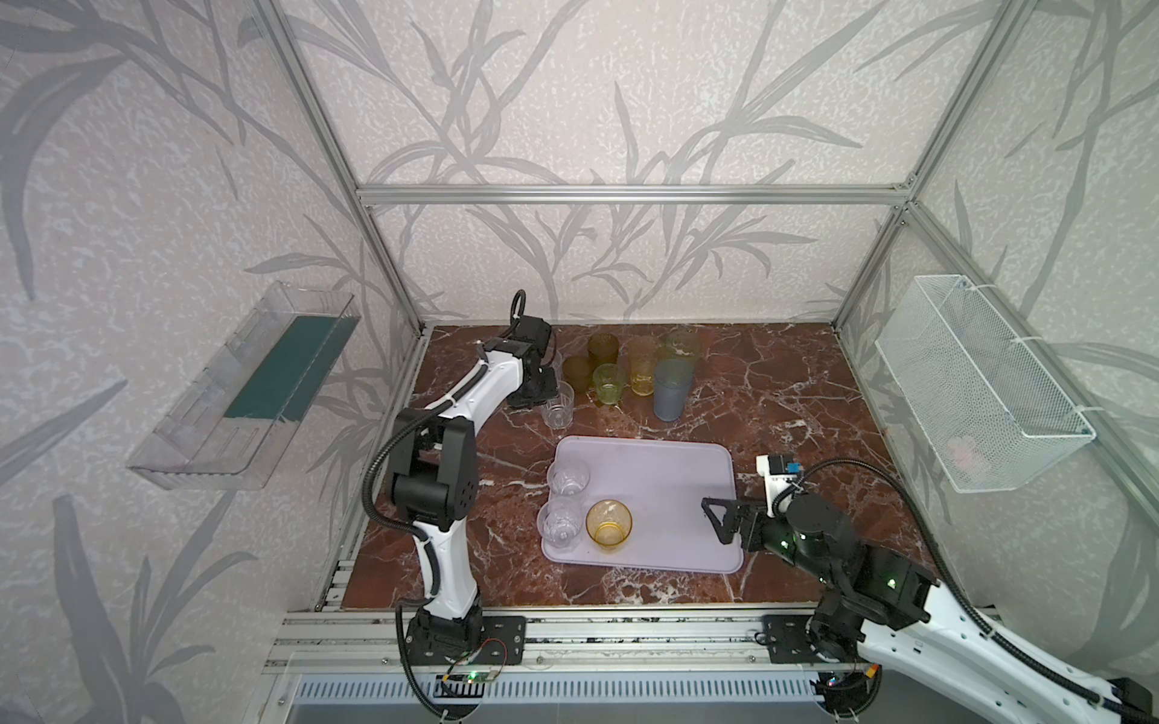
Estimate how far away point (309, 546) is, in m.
0.842
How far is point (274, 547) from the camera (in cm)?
75.8
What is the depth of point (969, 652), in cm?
49.4
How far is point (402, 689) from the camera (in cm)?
71.2
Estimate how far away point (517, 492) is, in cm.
92.6
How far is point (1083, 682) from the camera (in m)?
0.460
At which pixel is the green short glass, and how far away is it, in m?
(609, 378), 1.072 m
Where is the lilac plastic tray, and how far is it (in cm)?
(661, 482), 96.7 cm
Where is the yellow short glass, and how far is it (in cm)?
(609, 522), 86.9 cm
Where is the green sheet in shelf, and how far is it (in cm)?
(295, 374), 64.9 cm
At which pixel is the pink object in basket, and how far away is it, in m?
(960, 449), 0.766 m
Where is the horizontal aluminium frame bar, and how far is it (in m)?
(872, 195), 0.969 m
